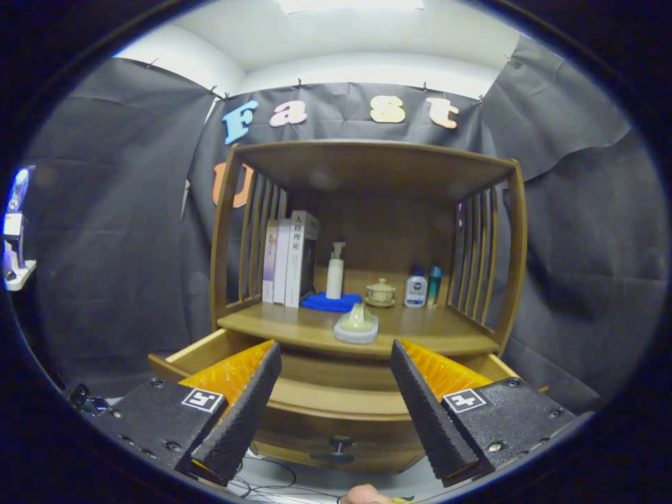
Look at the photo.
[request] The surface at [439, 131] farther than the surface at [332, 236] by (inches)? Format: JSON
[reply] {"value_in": 13.1}
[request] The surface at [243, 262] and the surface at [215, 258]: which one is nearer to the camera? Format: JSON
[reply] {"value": "surface at [215, 258]"}
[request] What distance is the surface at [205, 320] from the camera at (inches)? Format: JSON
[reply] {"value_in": 40.6}
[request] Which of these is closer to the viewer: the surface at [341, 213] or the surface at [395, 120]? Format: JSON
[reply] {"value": "surface at [341, 213]"}
